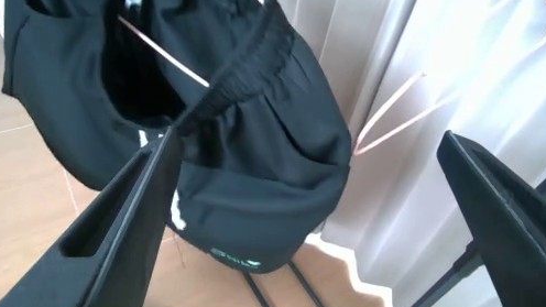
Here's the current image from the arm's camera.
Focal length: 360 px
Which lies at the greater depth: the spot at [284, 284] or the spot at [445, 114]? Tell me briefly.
Looks like the spot at [284, 284].
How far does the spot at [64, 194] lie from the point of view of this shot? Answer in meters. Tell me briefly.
1.37 m.
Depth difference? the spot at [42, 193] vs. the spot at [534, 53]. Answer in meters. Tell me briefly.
0.74 m farther.
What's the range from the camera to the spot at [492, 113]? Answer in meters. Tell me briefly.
It's about 0.72 m away.
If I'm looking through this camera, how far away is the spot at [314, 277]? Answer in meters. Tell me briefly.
1.32 m, roughly.
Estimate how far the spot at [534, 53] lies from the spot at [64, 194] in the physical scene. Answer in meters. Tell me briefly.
The distance is about 1.51 m.
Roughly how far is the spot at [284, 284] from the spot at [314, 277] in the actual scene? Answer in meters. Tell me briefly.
roughly 0.12 m
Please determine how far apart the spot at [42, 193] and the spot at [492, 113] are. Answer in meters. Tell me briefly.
Close to 1.49 m.
